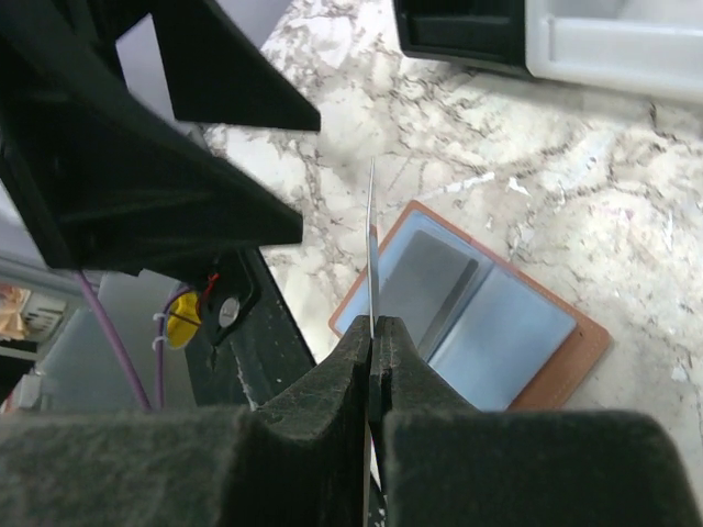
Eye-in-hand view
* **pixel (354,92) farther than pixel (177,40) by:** 19.8 centimeters
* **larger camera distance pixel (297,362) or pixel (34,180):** Pixel (297,362)
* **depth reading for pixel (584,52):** 21.6 centimeters
